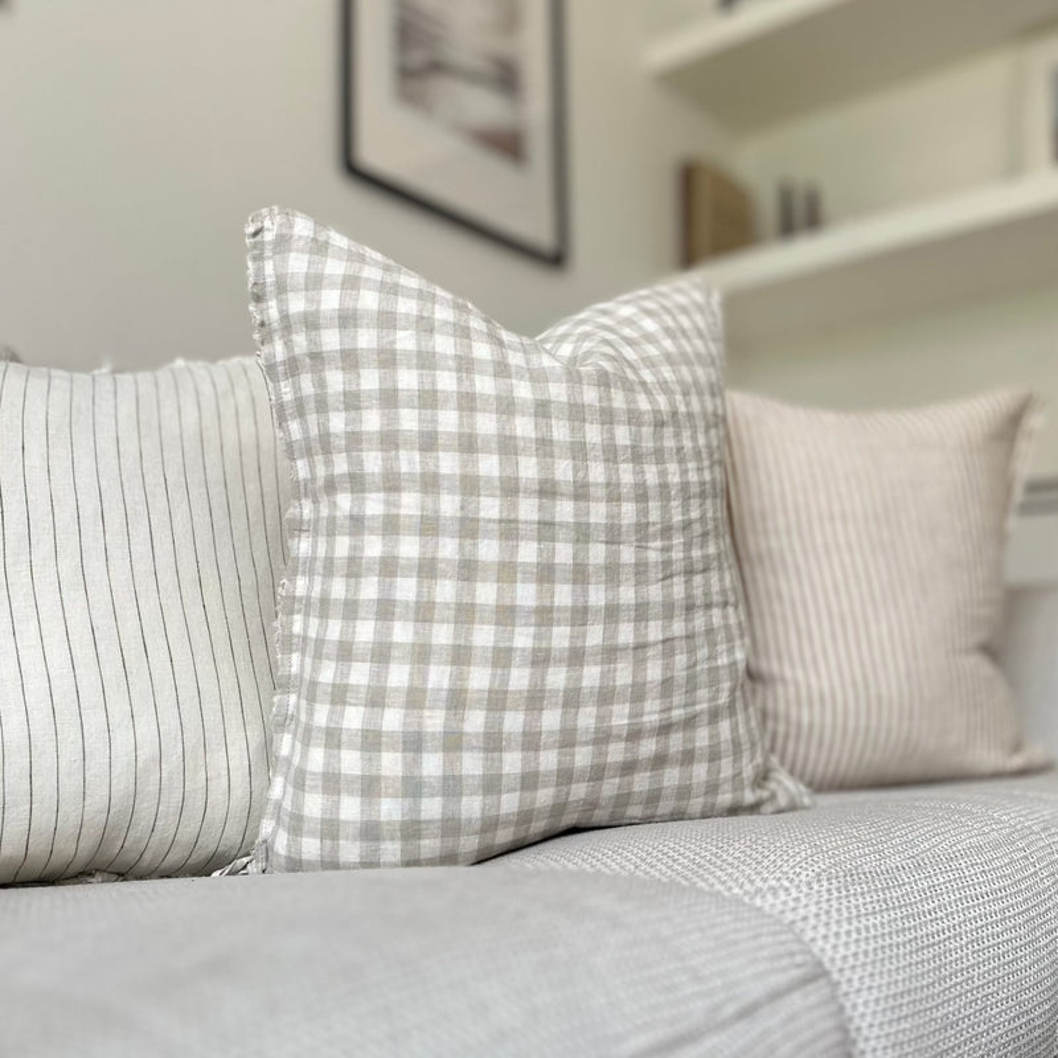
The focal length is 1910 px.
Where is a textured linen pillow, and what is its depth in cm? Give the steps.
Pixel: (496, 569)
Edges: (427, 283), (549, 833)
Size in the image = √((549 - 427)² + (833 - 283)²) = 563 px
Real size ≈ 46.1 cm
Depth = focal length · real size / size in the image = 1910 · 46.1 / 563 = 156.4 cm
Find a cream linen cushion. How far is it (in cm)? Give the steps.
Pixel: (880, 583)
Edges: (864, 413), (895, 782)
Size in the image = √((895 - 864)² + (782 - 413)²) = 370 px
Real size ≈ 40.1 cm
Depth = focal length · real size / size in the image = 1910 · 40.1 / 370 = 207.0 cm
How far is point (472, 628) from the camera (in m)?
1.532
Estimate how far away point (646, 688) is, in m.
1.601
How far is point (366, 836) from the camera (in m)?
1.502
